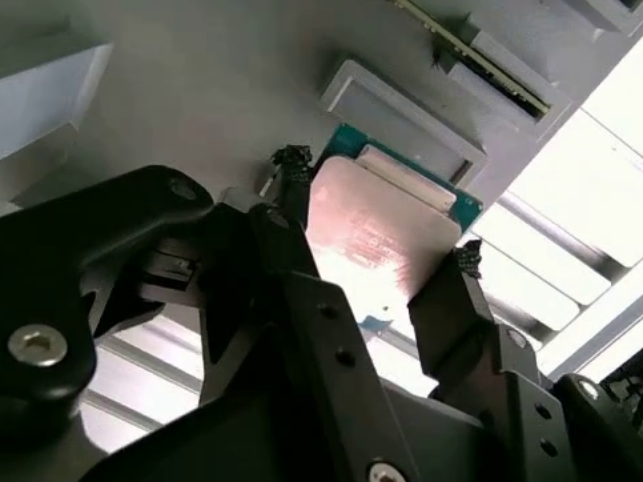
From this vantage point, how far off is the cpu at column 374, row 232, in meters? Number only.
0.141
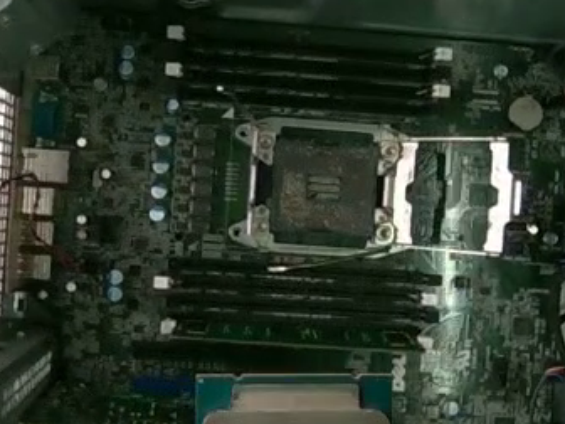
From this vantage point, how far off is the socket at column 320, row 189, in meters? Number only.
0.378
